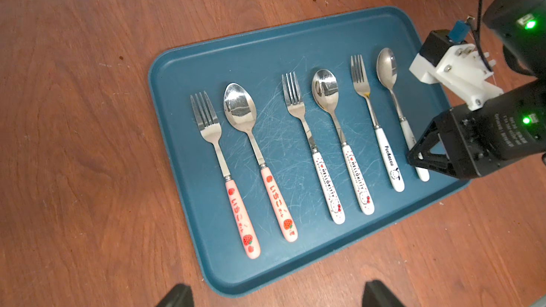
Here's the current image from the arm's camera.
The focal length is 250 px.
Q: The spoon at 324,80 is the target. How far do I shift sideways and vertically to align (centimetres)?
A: right: 5.5 cm / up: 1.4 cm
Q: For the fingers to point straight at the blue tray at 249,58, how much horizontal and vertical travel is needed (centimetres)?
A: left: 4.0 cm / up: 3.7 cm
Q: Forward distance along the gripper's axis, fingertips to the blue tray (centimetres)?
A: around 27.3 cm
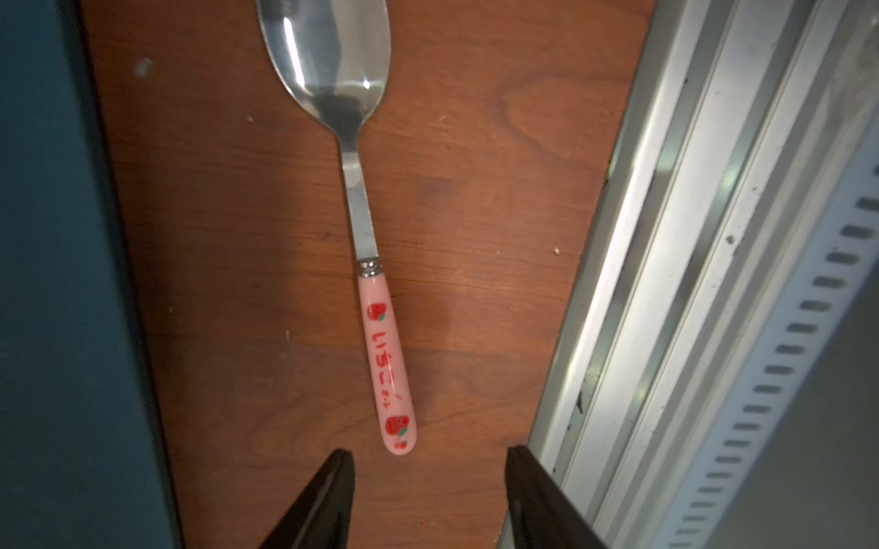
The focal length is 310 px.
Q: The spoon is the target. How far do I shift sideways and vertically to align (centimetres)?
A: left: 3.2 cm / up: 10.7 cm
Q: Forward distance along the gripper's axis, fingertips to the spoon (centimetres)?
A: around 5.2 cm
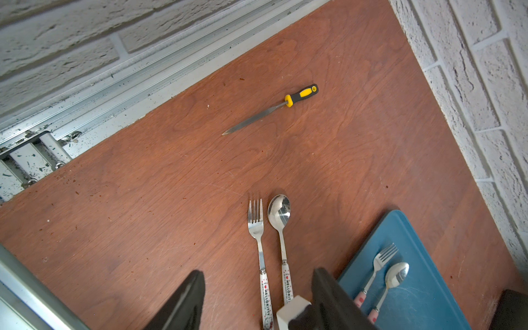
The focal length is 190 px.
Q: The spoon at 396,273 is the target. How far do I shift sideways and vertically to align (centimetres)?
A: right: 24.8 cm / down: 22.1 cm
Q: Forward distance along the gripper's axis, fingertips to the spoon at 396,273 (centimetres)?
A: around 15.6 cm
